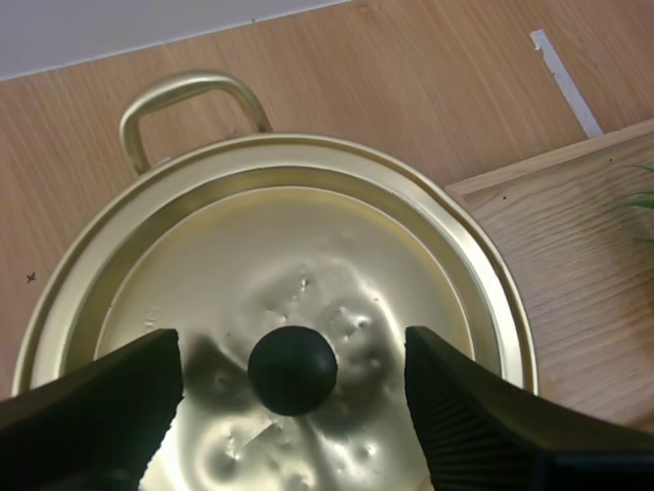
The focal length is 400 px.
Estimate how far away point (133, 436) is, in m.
0.09
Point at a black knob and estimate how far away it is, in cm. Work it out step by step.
Position in the image: (291, 370)
Edges: (254, 390), (333, 350)
Span in the image = √((333 - 254)² + (390 - 350)²) = 89 px
Physical span ≈ 2.4 cm
Distance from the camera = focal length · physical span / span in the image = 400 · 2.4 / 89 = 10.8 cm
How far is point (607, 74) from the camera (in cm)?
27.3
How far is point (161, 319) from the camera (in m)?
0.13
